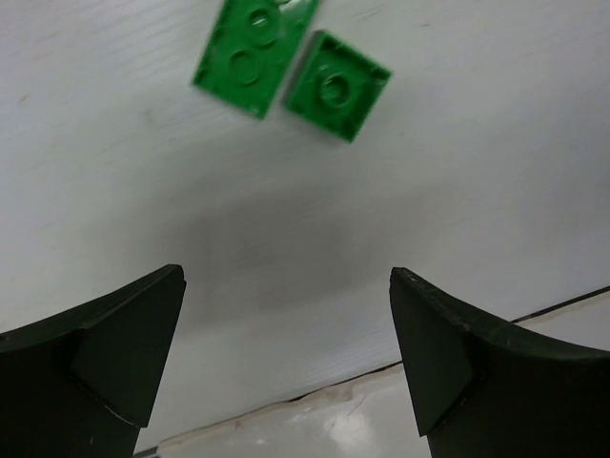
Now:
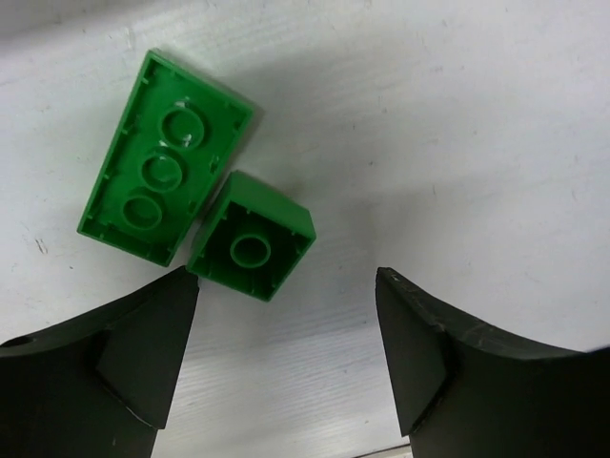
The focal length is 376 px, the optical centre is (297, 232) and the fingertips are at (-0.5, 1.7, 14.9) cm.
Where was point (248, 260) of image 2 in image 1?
[334, 100]
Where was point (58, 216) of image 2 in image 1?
[167, 84]
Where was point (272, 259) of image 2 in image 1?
[352, 100]
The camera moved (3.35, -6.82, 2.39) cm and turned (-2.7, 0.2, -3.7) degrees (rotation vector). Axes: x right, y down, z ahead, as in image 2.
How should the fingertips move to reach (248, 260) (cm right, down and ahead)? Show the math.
In image 1: (334, 100)
Lens distortion: small
Without the rotation = (334, 100) rotated by (2.7, -0.2, 3.7) degrees = (342, 83)
Disparity in y = 83 − 260 = -177 px
Pixels from centre = 83 − 232 = -149 px
Depth = (focal length × move down − pixels from centre × move ahead) ÷ disparity = (376 × (-6.82) − (-149) × 2.39) ÷ (-177) = (-2564.32 − (-356.11)) ÷ (-177) = -2208.21 ÷ (-177) = 12.5 cm
Right of the camera = (x − centre x) × depth ÷ focal length = (248 − 297) × 12.5 ÷ 376 = -1.6 cm
Down from the camera = (y − centre y) × depth ÷ focal length = (260 − 232) × 12.5 ÷ 376 = 0.9 cm
From the fingertips = (right, down, depth) − fingertips = (-1.6, 0.9, 12.5) − (-0.5, 1.7, 14.9) = (-1.1, -0.8, -2.4) cm
Between the fingers? no
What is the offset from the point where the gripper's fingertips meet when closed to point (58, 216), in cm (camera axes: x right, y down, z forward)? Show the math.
In image 1: (167, 84)
Lens distortion: small
Without the rotation = (167, 84) rotated by (2.7, -0.2, 3.7) degrees = (173, 55)
Disparity in y = 55 − 216 = -161 px
Pixels from centre = 55 − 232 = -177 px
Depth = (focal length × move down − pixels from centre × move ahead) ÷ disparity = (376 × (-6.82) − (-177) × 2.39) ÷ (-161) = (-2564.32 − (-423.03)) ÷ (-161) = -2141.29 ÷ (-161) = 13.3 cm
Right of the camera = (x − centre x) × depth ÷ focal length = (58 − 297) × 13.3 ÷ 376 = -8.5 cm
Down from the camera = (y − centre y) × depth ÷ focal length = (216 − 232) × 13.3 ÷ 376 = -0.6 cm
From the fingertips = (right, down, depth) − fingertips = (-8.5, -0.6, 13.3) − (-0.5, 1.7, 14.9) = (-8.0, -2.3, -1.6) cm
Between the fingers? no
